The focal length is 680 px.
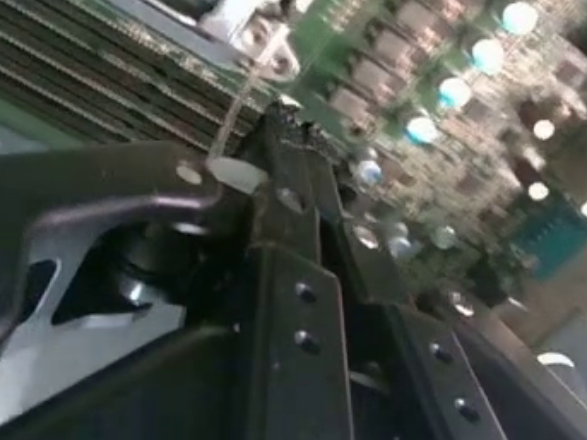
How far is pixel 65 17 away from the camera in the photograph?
18.5 cm

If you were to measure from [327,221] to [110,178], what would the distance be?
0.044 metres

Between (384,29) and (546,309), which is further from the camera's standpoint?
(546,309)

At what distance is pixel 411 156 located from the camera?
220mm

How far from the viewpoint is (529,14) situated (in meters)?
0.187

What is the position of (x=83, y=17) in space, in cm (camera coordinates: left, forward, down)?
(5.9, 18.6, -5.7)

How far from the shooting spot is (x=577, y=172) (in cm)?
21.1

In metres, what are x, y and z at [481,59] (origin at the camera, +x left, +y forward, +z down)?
(-0.052, 0.193, -0.045)

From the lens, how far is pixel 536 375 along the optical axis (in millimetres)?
108

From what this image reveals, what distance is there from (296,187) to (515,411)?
0.052 meters

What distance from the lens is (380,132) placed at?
214 millimetres

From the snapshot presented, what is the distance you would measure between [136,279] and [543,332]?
163mm

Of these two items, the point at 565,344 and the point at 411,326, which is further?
the point at 565,344

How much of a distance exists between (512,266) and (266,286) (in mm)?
174

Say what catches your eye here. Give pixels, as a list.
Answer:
- thin wire locking lever [231, 120]

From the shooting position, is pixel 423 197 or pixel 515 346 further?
pixel 423 197

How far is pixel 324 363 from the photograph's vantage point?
0.081 metres

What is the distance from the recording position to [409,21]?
0.187 m
